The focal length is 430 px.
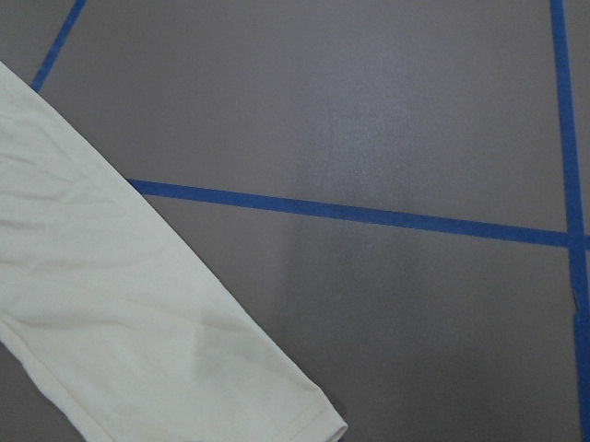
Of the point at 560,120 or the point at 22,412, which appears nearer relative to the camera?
the point at 22,412

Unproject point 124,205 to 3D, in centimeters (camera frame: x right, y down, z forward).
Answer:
(-11.7, -0.9, 29.1)

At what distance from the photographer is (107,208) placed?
29.1 cm

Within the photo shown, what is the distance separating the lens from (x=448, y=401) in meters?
0.231

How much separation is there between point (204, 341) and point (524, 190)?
8.76 inches

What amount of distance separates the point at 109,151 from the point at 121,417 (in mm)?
180

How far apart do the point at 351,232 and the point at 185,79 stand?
178 mm

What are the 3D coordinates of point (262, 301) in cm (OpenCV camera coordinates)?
(-2.1, 5.0, 26.0)

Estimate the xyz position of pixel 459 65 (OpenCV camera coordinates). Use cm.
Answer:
(12.2, -11.5, 31.8)

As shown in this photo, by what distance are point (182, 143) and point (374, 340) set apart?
18.9cm

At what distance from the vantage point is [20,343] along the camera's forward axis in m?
0.259

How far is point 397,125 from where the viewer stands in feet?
0.987

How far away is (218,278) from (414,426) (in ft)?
0.458

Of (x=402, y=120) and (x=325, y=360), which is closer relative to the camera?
(x=325, y=360)

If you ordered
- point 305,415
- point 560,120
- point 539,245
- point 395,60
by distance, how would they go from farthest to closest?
point 395,60 → point 560,120 → point 539,245 → point 305,415

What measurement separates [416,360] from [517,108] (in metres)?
0.191

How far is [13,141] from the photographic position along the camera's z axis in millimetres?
320

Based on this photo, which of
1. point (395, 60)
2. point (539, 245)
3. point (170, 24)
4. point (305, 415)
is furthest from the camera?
point (170, 24)

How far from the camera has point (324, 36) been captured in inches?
13.31

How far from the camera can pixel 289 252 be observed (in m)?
0.270

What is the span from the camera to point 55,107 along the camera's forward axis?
0.330 m

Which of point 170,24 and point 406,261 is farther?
point 170,24

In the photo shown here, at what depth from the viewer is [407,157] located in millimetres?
291
